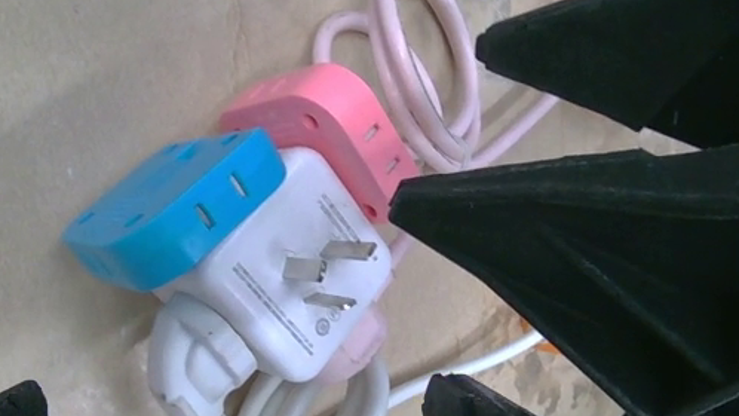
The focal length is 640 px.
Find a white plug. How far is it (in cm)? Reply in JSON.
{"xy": [294, 275], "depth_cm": 18.7}
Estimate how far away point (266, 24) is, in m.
0.244
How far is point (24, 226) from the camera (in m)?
0.204
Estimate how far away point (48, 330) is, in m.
0.211
